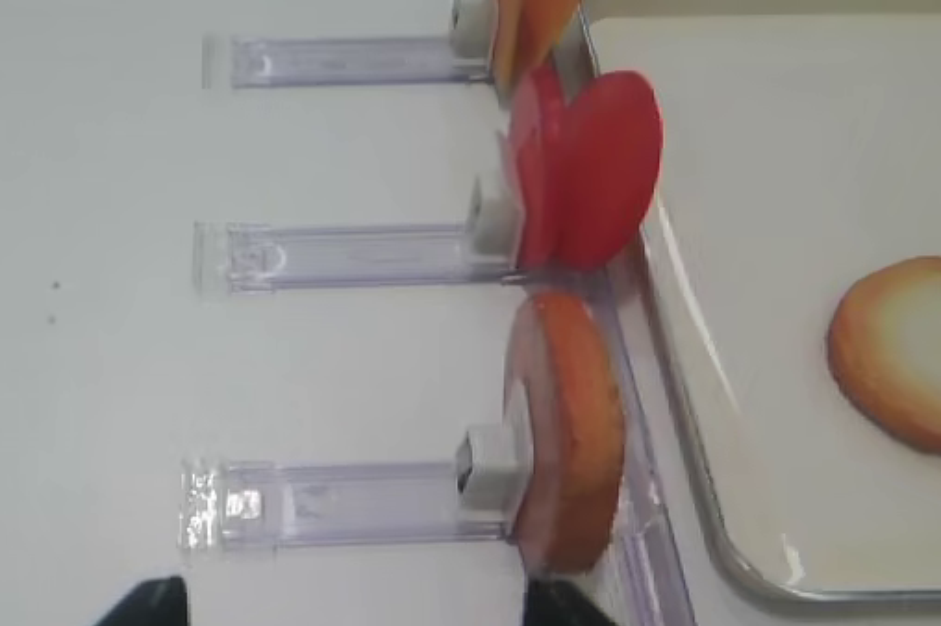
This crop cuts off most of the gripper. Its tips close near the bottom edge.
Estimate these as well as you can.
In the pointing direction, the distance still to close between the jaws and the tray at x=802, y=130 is 37.7 cm.
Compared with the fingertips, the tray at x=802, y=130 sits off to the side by 23.2 cm to the right.
